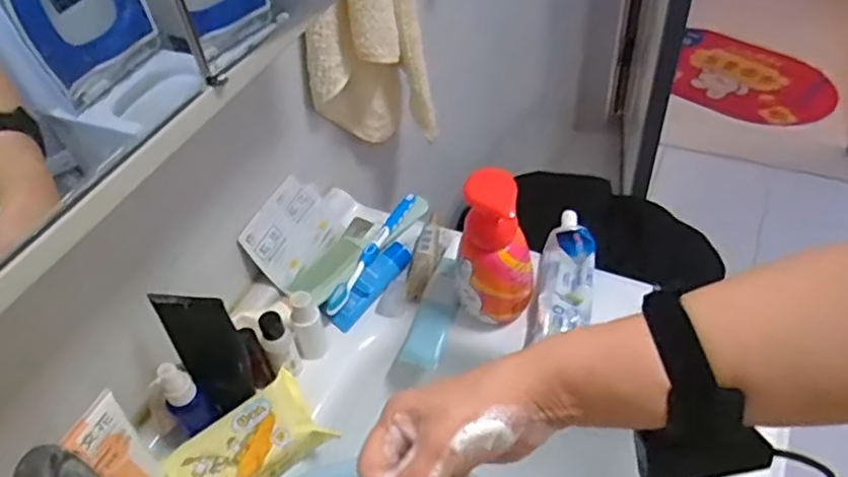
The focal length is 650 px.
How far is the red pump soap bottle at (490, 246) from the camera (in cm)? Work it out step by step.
Opposite edges: (495, 167), (495, 324)
True span across the view ≈ 14.0 cm
Apparent span = 324 - 167 = 157 px
Distance from the camera = focal length × true span / apparent span = 650 × 14.0 / 157 = 58.0 cm
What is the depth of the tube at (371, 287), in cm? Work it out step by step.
Opposite edges: (405, 246), (333, 324)
True span across the view ≈ 10.7 cm
Apparent span = √((405 - 333)² + (324 - 246)²) = 106 px
Distance from the camera = focal length × true span / apparent span = 650 × 10.7 / 106 = 65.6 cm
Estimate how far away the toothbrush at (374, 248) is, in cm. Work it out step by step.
Opposite edges: (414, 194), (325, 315)
True span across the view ≈ 15.7 cm
Apparent span = √((414 - 325)² + (315 - 194)²) = 150 px
Distance from the camera = focal length × true span / apparent span = 650 × 15.7 / 150 = 68.0 cm
